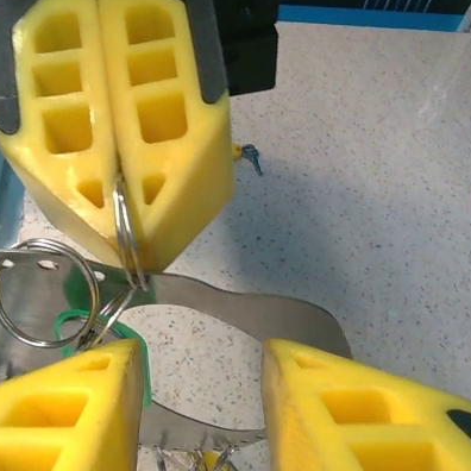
Q1. Suppose the green key tag at (76, 313) is rotated so it points at the silver key at (250, 152). Does it then point left or right in the camera's view?
A1. Right.

Q2. If a caption for this image read 'the silver key at (250, 152) is on the right, the green key tag at (76, 313) is on the left', would the caption contain an error?
A2. No.

Q3. If a lamp at the camera lit two equally pale objects, which would get less light, the silver key at (250, 152) or the green key tag at (76, 313)?
A3. The silver key.

